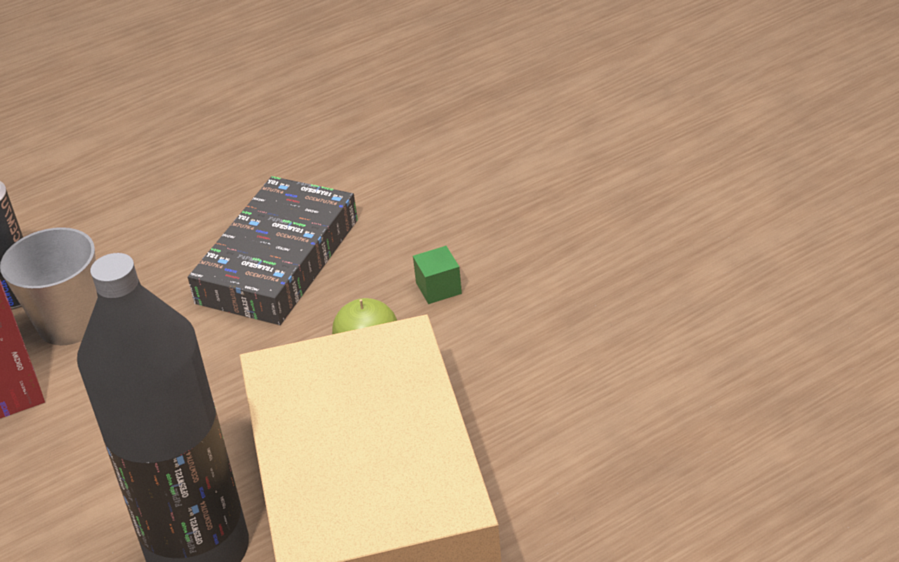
Find out if the bottle at pixel <159, 421> is farther than 0.8 metres from the camera
Yes or no?
Answer:
Yes.
From this vantage point, how far off is the cup at pixel <48, 265>?
Answer:
About 1.40 metres from the camera.
So how far away from us is the box at pixel <273, 250> in this picture?
Answer:
Estimated at 1.41 metres.
Quick one: depth of the surface at <241, 37>?
Answer:
1.81 metres from the camera.
